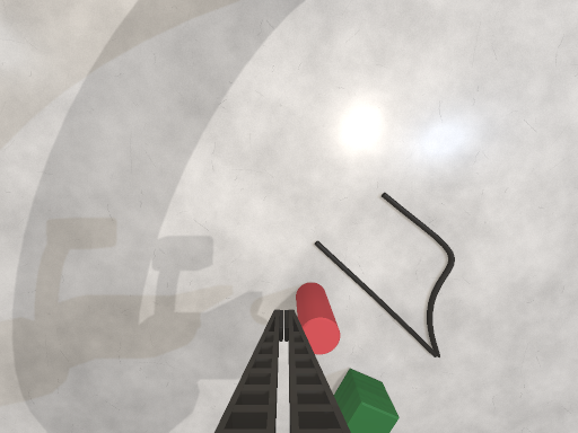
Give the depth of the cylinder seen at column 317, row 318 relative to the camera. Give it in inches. 6.0 inches
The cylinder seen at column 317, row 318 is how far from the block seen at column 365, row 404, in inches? 4.0 inches
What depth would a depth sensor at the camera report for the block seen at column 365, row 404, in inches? 7.3 inches
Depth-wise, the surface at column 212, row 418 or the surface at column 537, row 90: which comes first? the surface at column 537, row 90
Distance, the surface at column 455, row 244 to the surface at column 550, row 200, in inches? 3.5 inches
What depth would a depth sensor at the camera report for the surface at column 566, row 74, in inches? 7.2 inches
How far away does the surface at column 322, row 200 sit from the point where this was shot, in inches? 7.7 inches
